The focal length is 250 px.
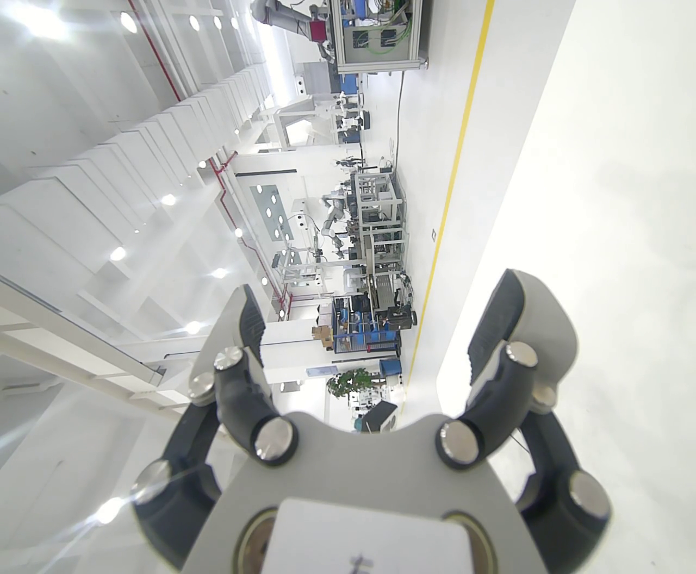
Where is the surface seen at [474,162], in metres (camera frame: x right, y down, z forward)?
(0.776, -0.775, 1.763)

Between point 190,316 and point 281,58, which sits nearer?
point 190,316

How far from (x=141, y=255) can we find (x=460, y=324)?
472.4cm

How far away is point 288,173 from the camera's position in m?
6.153

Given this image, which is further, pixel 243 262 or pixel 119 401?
pixel 243 262

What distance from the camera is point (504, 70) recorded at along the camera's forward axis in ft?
4.464

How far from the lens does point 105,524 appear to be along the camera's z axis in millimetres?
3131

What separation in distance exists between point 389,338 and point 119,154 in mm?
5185

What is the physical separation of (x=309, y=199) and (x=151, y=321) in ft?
13.557

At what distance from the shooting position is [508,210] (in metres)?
0.358

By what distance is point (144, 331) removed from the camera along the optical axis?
405.1 centimetres

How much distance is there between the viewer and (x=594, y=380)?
24.4 centimetres

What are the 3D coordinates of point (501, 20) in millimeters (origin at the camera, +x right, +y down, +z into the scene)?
(736, -1378, 1347)

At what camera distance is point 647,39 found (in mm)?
176

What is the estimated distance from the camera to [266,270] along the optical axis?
6.774 m

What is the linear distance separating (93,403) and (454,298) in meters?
5.368

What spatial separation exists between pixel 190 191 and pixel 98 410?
12.500ft

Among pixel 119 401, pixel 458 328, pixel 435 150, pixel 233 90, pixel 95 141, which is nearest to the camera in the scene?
pixel 458 328

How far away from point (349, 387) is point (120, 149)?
573.3 centimetres

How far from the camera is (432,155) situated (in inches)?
101.58

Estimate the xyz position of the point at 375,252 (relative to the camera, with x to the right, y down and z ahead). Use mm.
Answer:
(125, -301, 4669)

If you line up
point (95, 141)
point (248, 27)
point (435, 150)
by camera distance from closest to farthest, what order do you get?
point (435, 150), point (95, 141), point (248, 27)

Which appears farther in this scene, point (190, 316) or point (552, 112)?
point (190, 316)
